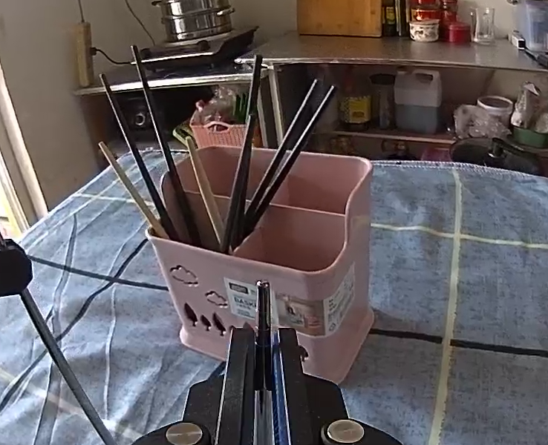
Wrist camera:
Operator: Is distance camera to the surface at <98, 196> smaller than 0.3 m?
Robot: No.
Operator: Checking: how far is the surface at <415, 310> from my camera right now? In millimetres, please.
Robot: Estimated at 368 mm.
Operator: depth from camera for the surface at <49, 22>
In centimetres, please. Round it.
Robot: The surface at <49, 22> sits about 131 cm away.
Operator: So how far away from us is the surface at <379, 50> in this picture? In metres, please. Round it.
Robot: 1.24 m or so.
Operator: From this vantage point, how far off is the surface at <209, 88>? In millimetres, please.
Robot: The camera is 1520 mm from the surface at <209, 88>.
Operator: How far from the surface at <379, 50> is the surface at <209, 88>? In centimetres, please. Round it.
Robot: ~60 cm
